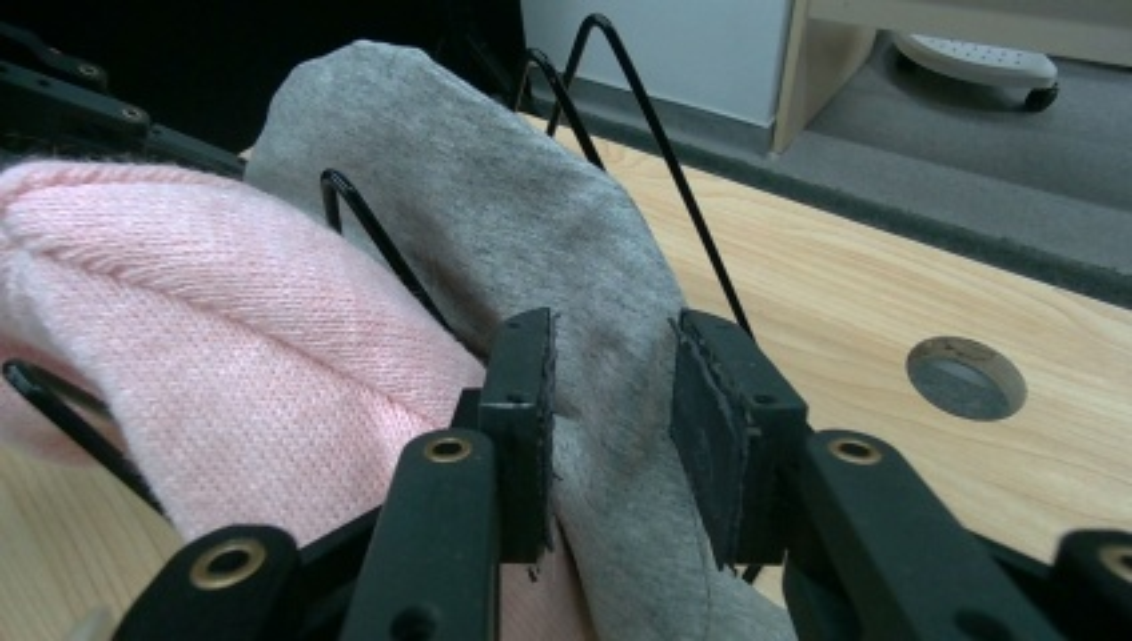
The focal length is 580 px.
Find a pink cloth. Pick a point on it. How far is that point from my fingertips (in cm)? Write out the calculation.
Where the fingertips would meet: pixel (610, 354), depth ≈ 11.2 cm
Pink cloth: pixel (268, 364), depth ≈ 9.6 cm
Ahead = object depth − fingertip depth = 9.6 − 11.2 = -1.6 cm
Right of the fingertips ≈ -5.8 cm
Down from the fingertips ≈ 0.1 cm
Total distance = √(ahead² + right² + down²) = √((-1.6)² + (-5.8)² + 0.1²) = 6.0 cm
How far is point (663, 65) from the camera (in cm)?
142.3
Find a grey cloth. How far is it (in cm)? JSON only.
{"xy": [516, 228], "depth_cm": 12.1}
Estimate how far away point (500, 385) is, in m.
0.078
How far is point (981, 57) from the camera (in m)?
1.373
